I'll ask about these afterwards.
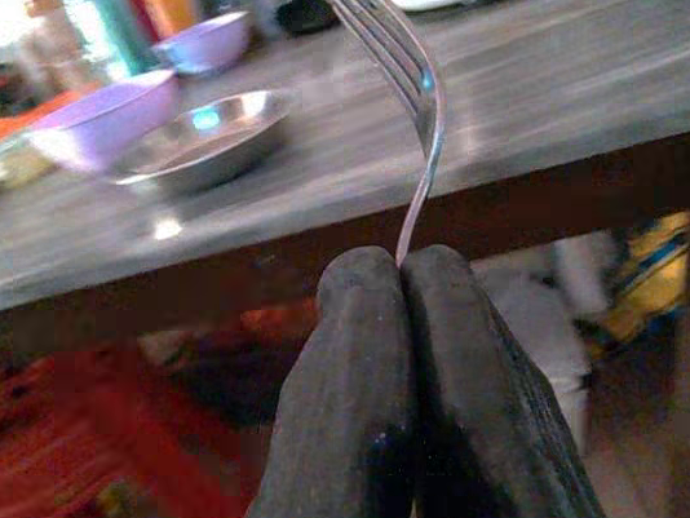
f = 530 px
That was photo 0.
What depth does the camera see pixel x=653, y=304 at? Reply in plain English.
Looks like 78.4 centimetres.

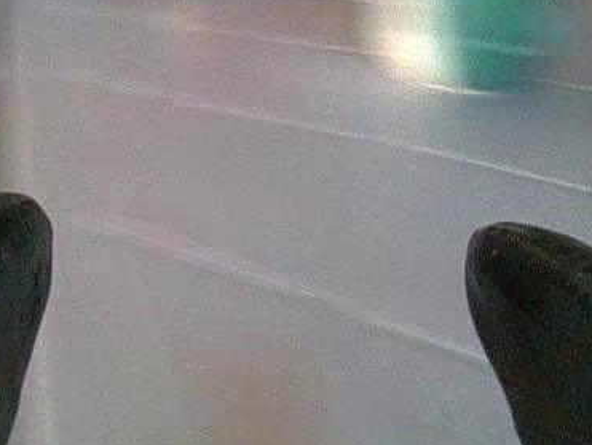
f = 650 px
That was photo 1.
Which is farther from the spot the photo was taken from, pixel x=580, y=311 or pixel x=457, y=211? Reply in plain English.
Pixel x=457, y=211 is more distant.

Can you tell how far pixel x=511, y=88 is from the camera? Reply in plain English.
Maybe 32.4 centimetres.

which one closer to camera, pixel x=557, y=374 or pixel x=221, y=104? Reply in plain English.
That's pixel x=557, y=374.

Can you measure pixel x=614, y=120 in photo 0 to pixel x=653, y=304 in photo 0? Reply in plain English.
Roughly 59.8 centimetres in a straight line.

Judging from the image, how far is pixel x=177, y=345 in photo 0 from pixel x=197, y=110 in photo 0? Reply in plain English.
They're about 72.5 centimetres apart.

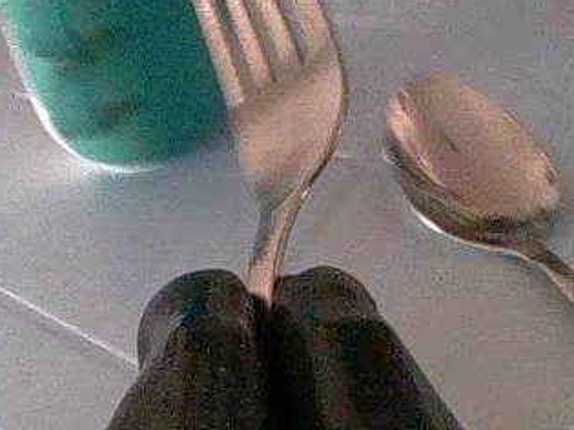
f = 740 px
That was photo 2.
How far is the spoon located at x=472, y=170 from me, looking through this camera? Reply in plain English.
19.5 centimetres or so.

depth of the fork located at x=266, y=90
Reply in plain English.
It's 12.9 centimetres away.

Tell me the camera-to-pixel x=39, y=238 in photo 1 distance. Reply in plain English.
The depth is 9.5 centimetres.

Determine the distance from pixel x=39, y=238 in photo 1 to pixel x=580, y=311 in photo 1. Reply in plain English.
The distance is about 7.3 centimetres.

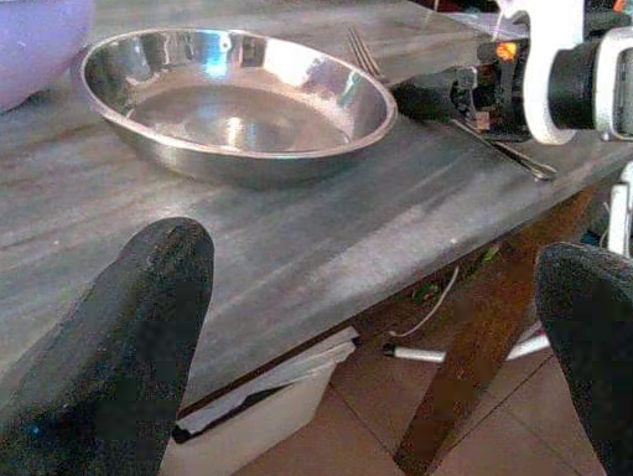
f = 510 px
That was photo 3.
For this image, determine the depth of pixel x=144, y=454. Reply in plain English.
It's roughly 7.3 centimetres from the lens.

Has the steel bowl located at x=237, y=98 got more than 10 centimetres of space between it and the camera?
Yep

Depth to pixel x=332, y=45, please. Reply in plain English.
It's roughly 42.5 centimetres from the lens.

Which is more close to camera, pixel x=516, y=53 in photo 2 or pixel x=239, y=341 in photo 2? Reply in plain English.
Pretty sure it's pixel x=239, y=341 in photo 2.

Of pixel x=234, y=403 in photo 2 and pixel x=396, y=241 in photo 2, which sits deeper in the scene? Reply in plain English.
Pixel x=396, y=241 in photo 2 lies farther out.

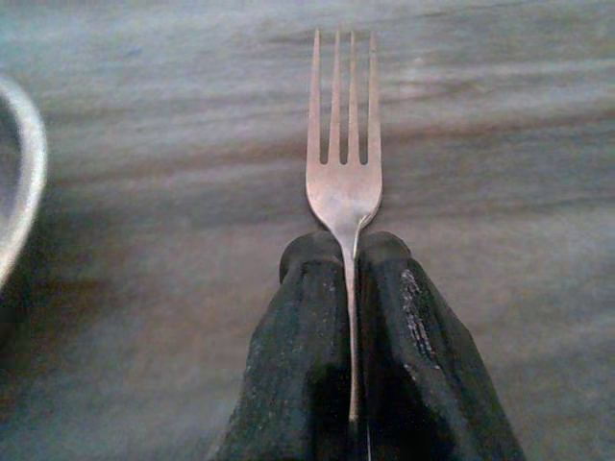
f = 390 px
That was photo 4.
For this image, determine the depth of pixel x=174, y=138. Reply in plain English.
Around 12.4 centimetres.

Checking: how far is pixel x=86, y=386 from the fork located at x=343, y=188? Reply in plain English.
It comes to 7.8 centimetres.

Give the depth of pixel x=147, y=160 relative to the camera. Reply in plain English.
Depth: 11.9 centimetres.

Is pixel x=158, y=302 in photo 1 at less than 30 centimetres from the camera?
Yep

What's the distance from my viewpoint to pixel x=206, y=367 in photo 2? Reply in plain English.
It's about 7.1 centimetres away.

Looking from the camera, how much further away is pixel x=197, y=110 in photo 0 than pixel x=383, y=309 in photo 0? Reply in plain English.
It's 37.9 centimetres deeper.

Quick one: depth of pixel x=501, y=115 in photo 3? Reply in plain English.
28.5 centimetres or so.

